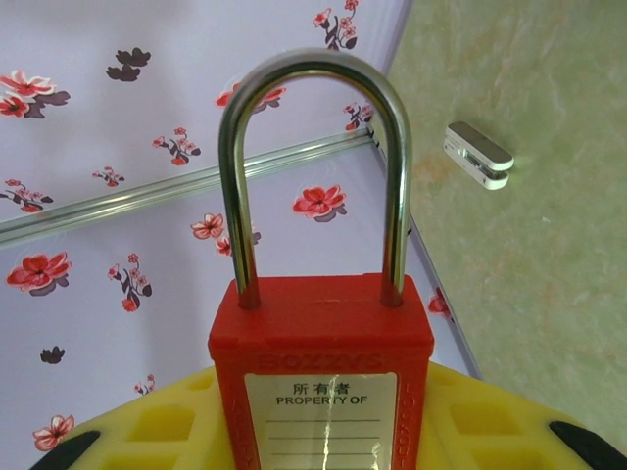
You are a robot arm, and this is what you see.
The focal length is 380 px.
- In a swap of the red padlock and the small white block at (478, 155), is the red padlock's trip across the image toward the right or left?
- Right
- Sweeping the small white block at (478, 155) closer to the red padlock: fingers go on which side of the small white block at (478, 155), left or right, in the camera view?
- Right
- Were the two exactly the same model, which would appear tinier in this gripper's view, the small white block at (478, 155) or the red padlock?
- The small white block
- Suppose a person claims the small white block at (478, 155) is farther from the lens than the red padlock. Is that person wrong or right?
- Right
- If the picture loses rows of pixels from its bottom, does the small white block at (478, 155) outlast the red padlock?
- Yes
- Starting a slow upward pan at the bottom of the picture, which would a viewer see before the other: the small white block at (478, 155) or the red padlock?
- The red padlock
